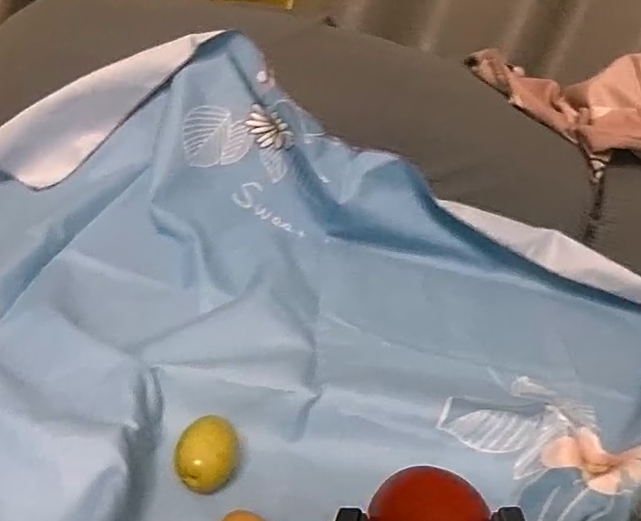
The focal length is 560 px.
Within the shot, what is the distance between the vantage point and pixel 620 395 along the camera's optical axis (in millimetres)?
450

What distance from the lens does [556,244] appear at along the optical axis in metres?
0.602

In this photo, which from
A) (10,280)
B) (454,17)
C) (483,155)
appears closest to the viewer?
(10,280)

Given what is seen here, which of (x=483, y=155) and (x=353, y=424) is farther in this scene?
(x=483, y=155)

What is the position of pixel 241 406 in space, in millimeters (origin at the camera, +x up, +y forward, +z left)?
(-86, 325, 49)

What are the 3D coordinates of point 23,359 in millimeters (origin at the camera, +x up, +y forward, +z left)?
(-51, 315, 191)

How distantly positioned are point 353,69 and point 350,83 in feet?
0.079

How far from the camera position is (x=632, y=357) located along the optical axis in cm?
52.3

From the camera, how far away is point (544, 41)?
38.64 inches

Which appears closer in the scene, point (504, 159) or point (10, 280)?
point (10, 280)

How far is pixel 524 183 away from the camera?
0.613 meters

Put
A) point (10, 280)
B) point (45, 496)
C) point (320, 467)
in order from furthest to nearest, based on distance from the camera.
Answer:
point (10, 280) > point (320, 467) > point (45, 496)

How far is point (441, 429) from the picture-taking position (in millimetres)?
339

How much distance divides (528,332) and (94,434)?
1.331 ft

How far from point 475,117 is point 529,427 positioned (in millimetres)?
390

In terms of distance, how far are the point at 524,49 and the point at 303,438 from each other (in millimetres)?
916

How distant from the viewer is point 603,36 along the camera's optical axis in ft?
3.186

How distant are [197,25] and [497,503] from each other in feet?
1.804

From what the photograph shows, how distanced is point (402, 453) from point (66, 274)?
29.2 cm

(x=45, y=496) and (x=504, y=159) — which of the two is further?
(x=504, y=159)

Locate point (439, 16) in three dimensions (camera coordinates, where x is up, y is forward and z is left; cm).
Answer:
(46.5, 96.0, -19.6)

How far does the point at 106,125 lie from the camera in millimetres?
553

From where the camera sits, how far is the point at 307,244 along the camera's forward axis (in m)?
0.565
